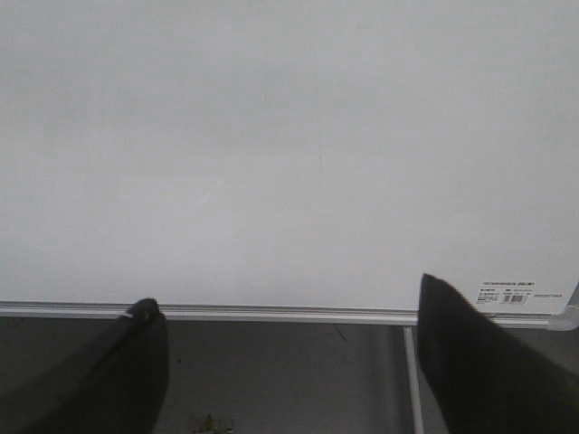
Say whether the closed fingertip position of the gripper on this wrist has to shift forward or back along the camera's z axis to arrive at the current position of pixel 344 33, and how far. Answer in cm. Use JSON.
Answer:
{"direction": "forward", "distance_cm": 16.6}

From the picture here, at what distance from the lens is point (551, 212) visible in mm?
357

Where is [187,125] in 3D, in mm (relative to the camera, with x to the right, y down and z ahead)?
(-70, -57, 314)

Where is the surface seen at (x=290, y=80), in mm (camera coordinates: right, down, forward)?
(3, -84, 298)

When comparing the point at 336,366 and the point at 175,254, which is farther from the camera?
the point at 336,366

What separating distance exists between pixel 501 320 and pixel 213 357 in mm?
767

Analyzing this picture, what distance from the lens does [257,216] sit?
35.7cm

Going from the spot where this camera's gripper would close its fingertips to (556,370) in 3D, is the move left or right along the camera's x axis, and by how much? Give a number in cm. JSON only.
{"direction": "right", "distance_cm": 4.2}

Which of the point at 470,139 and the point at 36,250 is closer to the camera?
the point at 470,139

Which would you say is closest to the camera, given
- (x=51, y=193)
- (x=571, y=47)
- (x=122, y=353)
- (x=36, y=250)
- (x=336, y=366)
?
(x=122, y=353)

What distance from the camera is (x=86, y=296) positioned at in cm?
40.2

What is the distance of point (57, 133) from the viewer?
31.5cm

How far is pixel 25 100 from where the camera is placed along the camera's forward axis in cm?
30.2

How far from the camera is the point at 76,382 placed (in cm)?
7.5

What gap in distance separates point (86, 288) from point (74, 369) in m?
0.350

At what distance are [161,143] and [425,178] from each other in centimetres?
19.8

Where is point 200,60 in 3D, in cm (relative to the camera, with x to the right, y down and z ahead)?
(-5.6, -9.5, 29.0)

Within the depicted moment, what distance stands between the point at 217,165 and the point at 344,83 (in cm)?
10.9

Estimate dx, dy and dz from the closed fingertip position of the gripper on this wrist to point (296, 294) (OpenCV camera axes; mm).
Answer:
(6, 48, 288)

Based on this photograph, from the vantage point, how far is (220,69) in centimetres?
29.3

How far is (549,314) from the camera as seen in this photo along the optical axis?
419 millimetres

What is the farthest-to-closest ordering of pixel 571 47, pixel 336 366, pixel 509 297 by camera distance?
pixel 336 366
pixel 509 297
pixel 571 47

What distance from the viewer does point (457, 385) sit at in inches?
3.71

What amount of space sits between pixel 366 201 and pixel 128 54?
199 mm

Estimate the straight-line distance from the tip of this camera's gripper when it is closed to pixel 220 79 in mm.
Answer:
220

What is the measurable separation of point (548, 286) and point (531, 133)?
15.7 cm

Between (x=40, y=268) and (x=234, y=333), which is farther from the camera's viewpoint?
(x=234, y=333)
